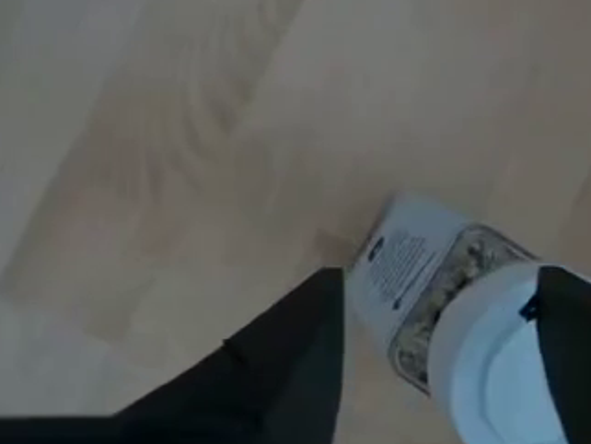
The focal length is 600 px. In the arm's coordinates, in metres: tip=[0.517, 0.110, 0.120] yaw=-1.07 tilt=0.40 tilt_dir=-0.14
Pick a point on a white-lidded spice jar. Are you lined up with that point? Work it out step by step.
White-lidded spice jar: at (477, 349)
Where the gripper would land: (340, 223)
Gap right in the picture ≈ 0.007 m
Gap up in the picture ≈ -0.013 m
Picture right, in the arm's axes = (cos(yaw), sin(yaw)) = (cos(-1.07), sin(-1.07)) = (0.480, -0.877)
Picture up, in the arm's axes = (-sin(yaw), cos(yaw)) = (0.877, 0.480)
Move = gap right * picture right + gap up * picture up = 0.007 * (0.480, -0.877) + (-0.013) * (0.877, 0.480) = (-0.008, -0.012) m
New position = tip + move = (0.517, 0.110) + (-0.008, -0.012) = (0.509, 0.098) m
Distance to move = sqrt((-0.008)^2 + (-0.012)^2) = 0.014 m
Lined up (within 0.02 m)? 0.014 < 0.02, so yes
